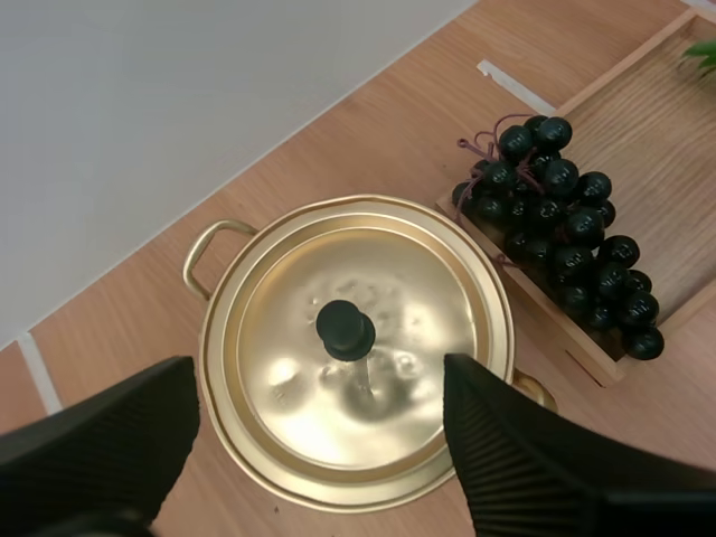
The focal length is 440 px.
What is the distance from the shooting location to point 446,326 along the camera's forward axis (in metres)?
0.23

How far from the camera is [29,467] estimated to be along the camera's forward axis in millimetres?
63

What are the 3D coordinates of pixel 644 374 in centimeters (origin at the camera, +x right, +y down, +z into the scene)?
(17.4, 6.7, 26.8)

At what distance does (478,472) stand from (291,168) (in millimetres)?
322

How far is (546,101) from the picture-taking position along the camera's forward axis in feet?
1.16

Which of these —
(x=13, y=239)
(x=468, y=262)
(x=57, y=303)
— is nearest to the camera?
(x=468, y=262)

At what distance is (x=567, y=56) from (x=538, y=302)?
23.2 centimetres

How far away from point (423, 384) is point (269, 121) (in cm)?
25.3

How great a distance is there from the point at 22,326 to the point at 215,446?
0.659 feet

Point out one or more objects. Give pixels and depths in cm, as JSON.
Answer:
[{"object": "black knob", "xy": [345, 329], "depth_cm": 20.8}]

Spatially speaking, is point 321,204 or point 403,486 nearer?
point 403,486

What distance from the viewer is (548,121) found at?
10.63 inches

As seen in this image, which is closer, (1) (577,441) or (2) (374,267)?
(1) (577,441)

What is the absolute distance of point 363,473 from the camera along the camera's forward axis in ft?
0.70

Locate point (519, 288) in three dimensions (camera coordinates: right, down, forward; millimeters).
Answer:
(99, 13, 280)

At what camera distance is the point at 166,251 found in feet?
1.20

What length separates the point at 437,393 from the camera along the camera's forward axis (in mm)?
218

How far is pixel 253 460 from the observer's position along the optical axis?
0.22 m
